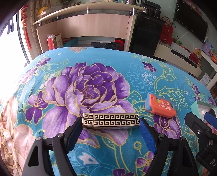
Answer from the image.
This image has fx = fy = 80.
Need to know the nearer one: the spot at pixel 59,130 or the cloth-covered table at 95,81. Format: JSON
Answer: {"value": "spot at pixel 59,130"}
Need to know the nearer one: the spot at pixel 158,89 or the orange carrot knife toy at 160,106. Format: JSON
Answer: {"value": "orange carrot knife toy at 160,106"}
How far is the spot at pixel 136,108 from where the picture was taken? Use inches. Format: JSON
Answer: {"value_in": 6}
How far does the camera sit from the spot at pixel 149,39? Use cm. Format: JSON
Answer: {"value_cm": 82}
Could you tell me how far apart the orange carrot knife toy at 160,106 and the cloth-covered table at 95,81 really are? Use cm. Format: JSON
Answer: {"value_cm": 14}
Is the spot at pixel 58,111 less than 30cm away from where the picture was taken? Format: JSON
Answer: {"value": true}
